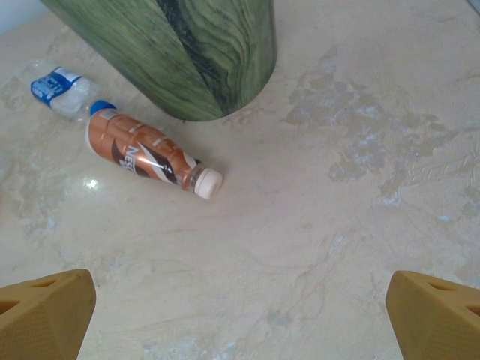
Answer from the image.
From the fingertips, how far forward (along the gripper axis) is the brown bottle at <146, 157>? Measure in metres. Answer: 0.222
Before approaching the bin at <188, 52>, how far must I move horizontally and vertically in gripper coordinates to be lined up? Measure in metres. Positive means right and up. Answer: -0.046, 0.055
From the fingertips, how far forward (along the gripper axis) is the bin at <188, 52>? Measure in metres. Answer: 0.205
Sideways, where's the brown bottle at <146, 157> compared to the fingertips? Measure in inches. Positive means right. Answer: -4.0
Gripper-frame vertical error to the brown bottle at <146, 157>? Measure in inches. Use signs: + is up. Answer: -2.0
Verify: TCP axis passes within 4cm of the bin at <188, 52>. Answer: no
